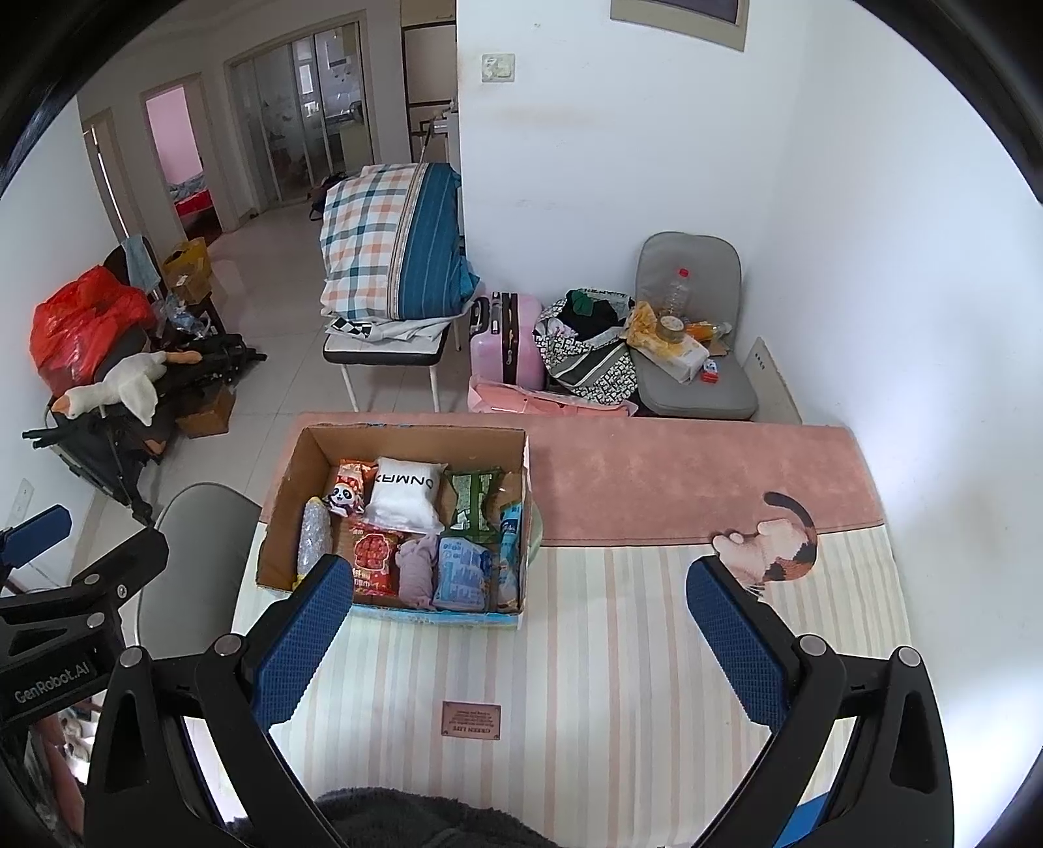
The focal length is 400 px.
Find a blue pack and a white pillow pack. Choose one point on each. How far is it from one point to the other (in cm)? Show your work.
Blue pack: at (461, 573), depth ≈ 48.0 cm
White pillow pack: at (405, 494), depth ≈ 53.8 cm
Gap in the image plane ≈ 12.4 cm
Depth gap = 53.8 − 48.0 = 5.8 cm
Distance = √(gap in the image plane² + depth gap²) = √(12.4² + 5.8²) = 13.7 cm
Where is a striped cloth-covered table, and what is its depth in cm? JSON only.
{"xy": [619, 640], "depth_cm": 47.8}
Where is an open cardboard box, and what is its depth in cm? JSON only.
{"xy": [280, 514], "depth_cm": 47.0}
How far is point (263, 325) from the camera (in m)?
2.024
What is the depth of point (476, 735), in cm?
40.2
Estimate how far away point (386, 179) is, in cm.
110.7
